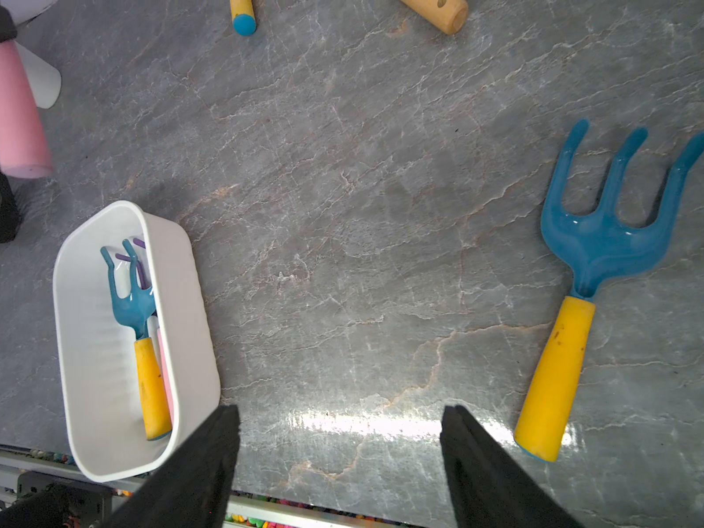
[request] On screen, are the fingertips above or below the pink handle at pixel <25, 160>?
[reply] Below
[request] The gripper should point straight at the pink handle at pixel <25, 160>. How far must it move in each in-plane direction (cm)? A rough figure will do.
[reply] Left 19 cm; up 6 cm
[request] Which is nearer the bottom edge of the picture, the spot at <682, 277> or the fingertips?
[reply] The fingertips
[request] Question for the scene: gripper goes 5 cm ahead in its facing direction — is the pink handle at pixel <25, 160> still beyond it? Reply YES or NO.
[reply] YES
